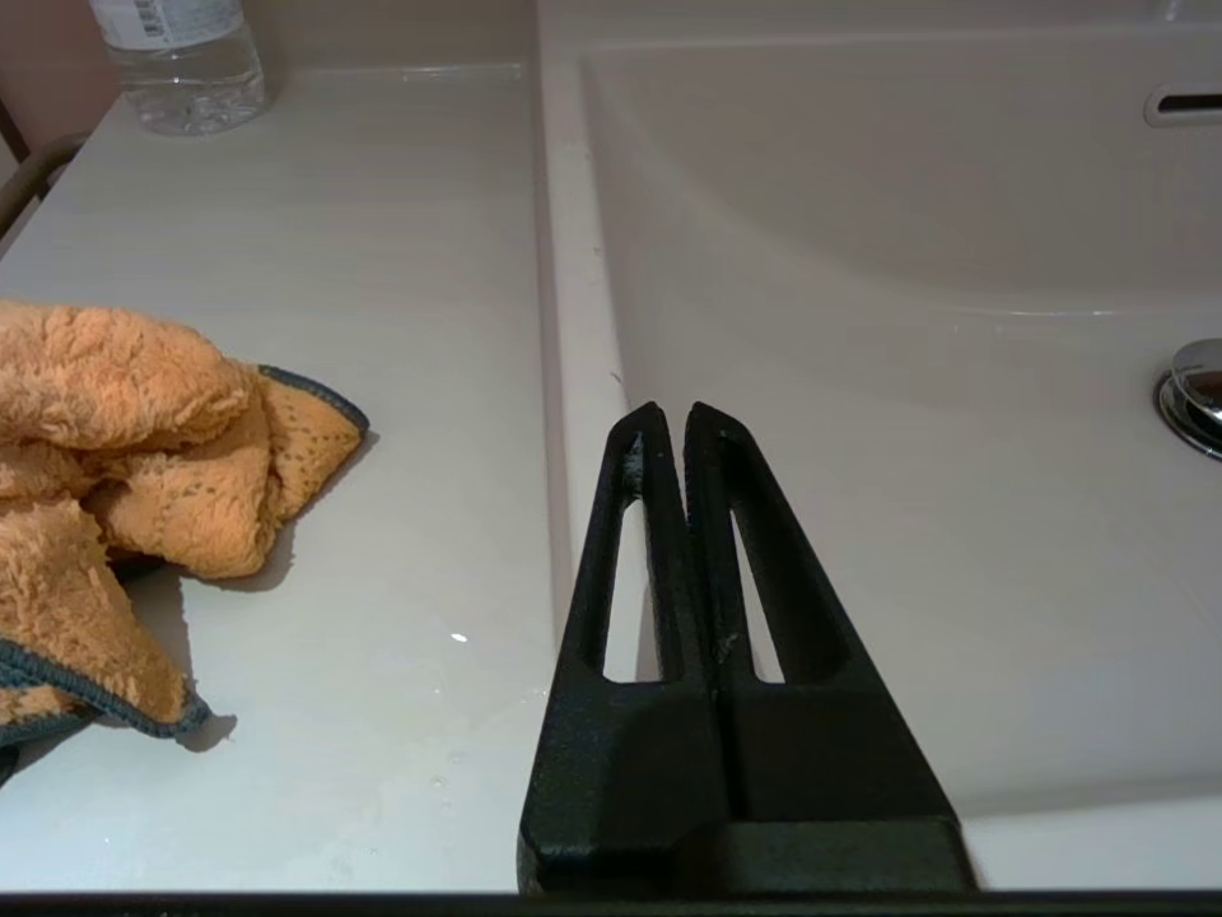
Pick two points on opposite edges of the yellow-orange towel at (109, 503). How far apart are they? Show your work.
Real span ≈ 11.0 cm
Opposite edges: (69, 306), (158, 736)
Span in the image = √((158 - 69)² + (736 - 306)²) = 439 px
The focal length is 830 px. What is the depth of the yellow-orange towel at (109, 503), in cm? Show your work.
Depth = focal length · real span / span in the image = 830 · 11.0 / 439 = 20.8 cm
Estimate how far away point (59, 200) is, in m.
0.372
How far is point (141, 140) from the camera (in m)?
0.411
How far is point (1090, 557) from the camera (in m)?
0.310
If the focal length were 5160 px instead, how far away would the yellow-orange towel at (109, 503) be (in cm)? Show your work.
Depth = focal length · real span / span in the image = 5160 · 11.0 / 439 = 129.3 cm
